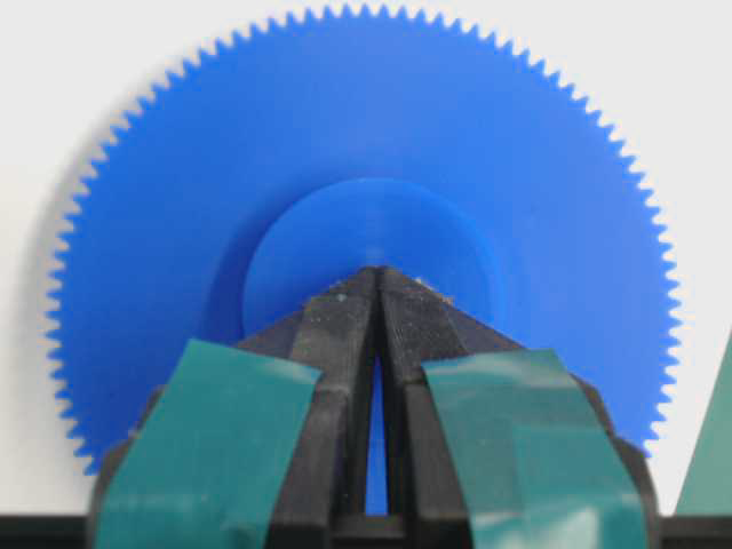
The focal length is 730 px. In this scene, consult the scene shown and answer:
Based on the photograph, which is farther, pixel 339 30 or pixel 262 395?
pixel 339 30

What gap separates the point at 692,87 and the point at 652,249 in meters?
0.035

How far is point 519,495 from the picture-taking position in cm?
6.4

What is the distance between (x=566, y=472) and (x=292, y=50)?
0.375ft

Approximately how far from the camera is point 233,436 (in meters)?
0.073

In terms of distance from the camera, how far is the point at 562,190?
0.158m

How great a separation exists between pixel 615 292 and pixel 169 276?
9.7 cm

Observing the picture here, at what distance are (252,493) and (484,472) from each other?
0.070 feet

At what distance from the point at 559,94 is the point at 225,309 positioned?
8.6 centimetres

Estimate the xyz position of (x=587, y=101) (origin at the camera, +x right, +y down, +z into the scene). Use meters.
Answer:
(0.051, -0.036, 0.157)

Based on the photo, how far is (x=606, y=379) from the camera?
0.159m

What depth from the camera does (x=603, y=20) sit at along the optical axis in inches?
5.66

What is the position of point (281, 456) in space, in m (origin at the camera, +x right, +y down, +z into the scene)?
(-0.007, 0.018, 0.070)

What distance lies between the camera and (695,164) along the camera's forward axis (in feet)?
0.485

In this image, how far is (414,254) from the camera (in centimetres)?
15.8

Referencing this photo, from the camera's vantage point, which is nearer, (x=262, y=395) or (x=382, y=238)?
(x=262, y=395)

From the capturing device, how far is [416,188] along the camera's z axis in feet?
0.516

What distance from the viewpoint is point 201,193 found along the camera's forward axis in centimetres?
15.5

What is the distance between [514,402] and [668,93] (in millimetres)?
95

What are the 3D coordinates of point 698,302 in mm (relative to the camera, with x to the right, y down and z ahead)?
(72, 7, 150)

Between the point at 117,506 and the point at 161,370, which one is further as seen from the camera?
the point at 161,370
